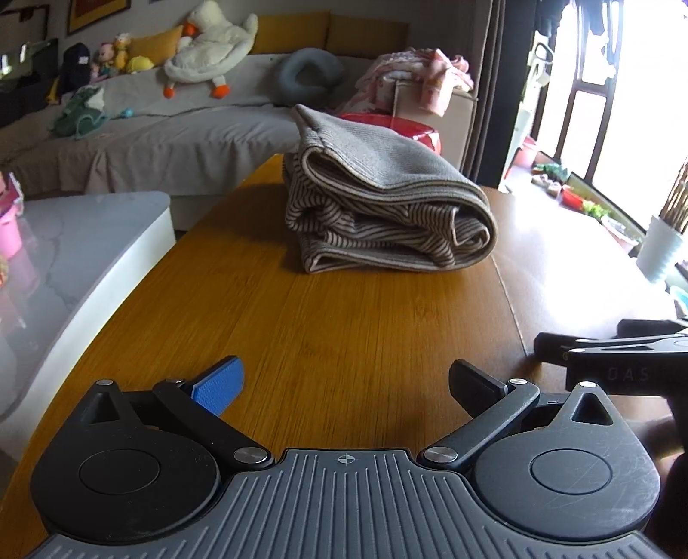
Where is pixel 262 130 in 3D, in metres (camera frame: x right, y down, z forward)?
(-0.267, -0.500, 0.939)

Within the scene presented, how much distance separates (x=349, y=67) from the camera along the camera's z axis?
1259 mm

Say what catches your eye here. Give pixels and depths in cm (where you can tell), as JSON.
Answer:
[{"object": "grey sofa", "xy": [172, 138], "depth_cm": 92.9}, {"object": "wooden table", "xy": [344, 323], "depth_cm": 19.7}, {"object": "white marble side table", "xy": [65, 267]}]

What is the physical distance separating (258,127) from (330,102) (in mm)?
487

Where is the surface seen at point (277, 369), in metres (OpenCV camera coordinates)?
(-0.036, 0.045, 0.164)

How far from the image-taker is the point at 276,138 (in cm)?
91.3

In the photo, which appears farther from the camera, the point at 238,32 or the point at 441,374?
the point at 238,32

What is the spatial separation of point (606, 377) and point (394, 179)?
0.191 meters

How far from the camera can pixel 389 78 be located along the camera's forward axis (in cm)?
80.8

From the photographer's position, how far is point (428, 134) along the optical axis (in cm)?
60.7

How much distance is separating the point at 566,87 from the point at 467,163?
10.179 feet

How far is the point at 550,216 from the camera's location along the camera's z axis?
15.44 inches

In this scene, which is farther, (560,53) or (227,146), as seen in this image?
(560,53)

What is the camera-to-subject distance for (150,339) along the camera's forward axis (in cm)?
16.7

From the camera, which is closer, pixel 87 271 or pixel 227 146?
pixel 87 271

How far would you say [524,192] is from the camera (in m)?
2.272

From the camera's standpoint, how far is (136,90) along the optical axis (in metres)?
1.291

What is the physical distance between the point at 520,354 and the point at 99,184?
1.449 metres
